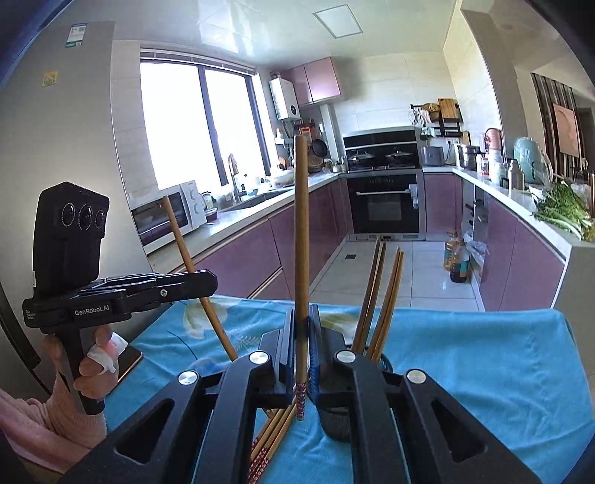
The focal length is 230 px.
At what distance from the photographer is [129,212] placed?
1.640 ft

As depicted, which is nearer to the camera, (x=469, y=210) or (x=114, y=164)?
(x=114, y=164)

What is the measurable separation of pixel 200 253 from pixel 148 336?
45.5 cm

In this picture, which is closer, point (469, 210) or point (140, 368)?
point (140, 368)

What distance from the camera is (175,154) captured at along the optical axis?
1356 millimetres

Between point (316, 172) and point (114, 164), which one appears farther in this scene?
point (316, 172)

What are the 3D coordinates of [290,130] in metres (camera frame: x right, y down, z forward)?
(-0.094, -1.493, 2.404)

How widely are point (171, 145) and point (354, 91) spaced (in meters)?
2.239

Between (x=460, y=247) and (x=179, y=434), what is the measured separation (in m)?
1.853

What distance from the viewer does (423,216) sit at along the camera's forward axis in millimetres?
2085

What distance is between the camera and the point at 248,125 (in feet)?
6.837

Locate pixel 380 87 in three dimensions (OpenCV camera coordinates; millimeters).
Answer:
(1004, -2056, 2069)

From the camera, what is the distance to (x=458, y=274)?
1.446 metres

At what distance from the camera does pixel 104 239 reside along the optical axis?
1.414ft

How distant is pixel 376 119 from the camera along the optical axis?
2292mm

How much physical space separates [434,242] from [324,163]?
160.1 cm

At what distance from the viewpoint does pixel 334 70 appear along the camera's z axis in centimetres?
197.5

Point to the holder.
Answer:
(382, 364)
